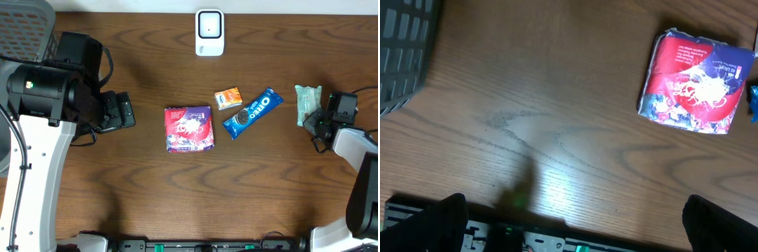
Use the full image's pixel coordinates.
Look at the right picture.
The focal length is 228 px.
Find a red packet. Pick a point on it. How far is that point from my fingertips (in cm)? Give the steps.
Where the fingertips would meet: at (571, 206), depth: about 9.5 cm
Red packet: at (696, 83), depth: about 30.5 cm
Ahead = object depth - fingertip depth = 30.5 - 9.5 = 21.0 cm
Right of the fingertips: about 16.7 cm
Down from the fingertips: about -9.2 cm
Straight-line distance = sqrt(ahead^2 + right^2 + down^2) = sqrt(21.0^2 + 16.7^2 + (-9.2)^2) = 28.4 cm
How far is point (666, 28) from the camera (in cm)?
34.1
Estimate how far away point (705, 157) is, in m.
0.400
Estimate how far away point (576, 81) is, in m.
0.351
